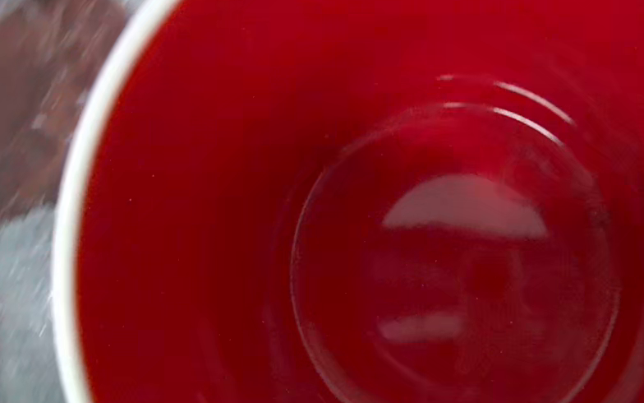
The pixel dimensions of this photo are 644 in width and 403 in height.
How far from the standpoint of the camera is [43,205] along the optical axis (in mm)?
323

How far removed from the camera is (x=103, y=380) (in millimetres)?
69

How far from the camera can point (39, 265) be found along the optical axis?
316 mm

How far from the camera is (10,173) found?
33.7 centimetres

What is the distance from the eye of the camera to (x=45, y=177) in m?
0.33
